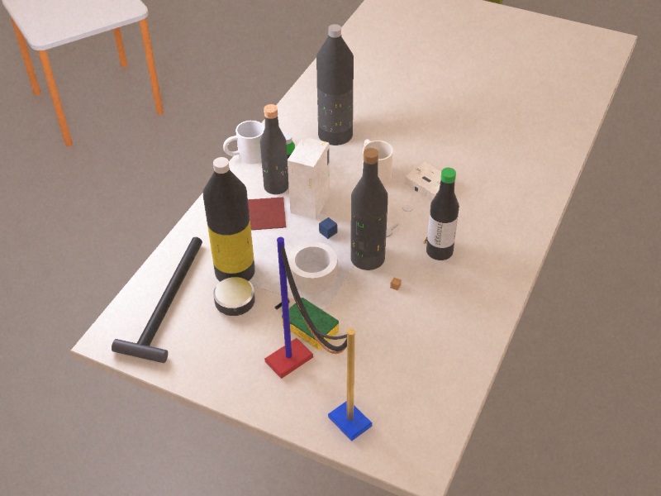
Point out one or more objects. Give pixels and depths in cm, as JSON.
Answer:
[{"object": "bottle", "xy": [443, 218], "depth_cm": 186.3}, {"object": "mug", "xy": [247, 142], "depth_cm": 213.5}]

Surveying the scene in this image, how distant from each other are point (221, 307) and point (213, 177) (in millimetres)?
281

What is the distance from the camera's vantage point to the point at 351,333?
4.826 feet

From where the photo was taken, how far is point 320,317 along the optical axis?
71.03 inches

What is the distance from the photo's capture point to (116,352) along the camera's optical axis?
5.838 feet

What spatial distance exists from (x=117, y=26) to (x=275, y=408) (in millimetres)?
1977

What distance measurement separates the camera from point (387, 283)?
191.0cm

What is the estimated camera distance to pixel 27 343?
276.4 centimetres

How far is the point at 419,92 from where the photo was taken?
2379 mm

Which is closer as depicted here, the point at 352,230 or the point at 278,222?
the point at 352,230

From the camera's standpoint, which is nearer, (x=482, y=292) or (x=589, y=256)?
(x=482, y=292)

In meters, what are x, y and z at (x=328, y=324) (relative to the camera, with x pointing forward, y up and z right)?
(1.792, -0.154, -0.004)

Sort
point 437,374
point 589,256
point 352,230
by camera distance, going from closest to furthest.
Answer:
1. point 437,374
2. point 352,230
3. point 589,256

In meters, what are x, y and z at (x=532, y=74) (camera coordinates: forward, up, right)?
(2.429, 0.473, 0.552)

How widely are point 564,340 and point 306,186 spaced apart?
1177mm

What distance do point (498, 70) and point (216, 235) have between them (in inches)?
41.32

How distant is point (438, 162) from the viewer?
85.88 inches

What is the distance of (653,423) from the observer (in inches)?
100.13
